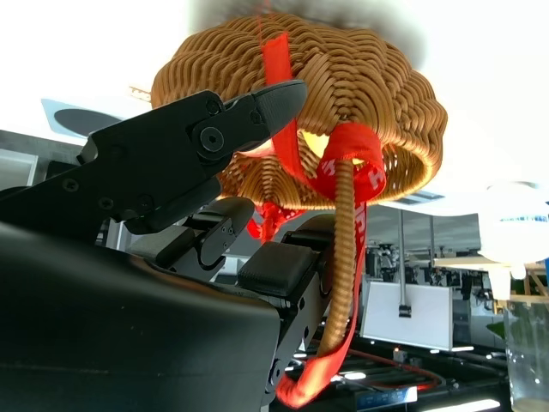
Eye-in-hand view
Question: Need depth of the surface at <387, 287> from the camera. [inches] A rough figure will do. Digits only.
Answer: 63

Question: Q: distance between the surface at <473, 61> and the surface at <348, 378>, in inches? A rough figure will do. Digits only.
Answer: 198

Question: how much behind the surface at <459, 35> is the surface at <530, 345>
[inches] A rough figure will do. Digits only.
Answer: 39

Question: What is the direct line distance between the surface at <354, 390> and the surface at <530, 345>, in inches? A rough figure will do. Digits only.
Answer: 151

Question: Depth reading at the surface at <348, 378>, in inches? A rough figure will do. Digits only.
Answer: 180

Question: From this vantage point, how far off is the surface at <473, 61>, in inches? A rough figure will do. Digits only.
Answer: 9

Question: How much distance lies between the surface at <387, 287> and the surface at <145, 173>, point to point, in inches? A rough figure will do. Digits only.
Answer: 66

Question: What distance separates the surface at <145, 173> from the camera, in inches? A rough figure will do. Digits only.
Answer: 3

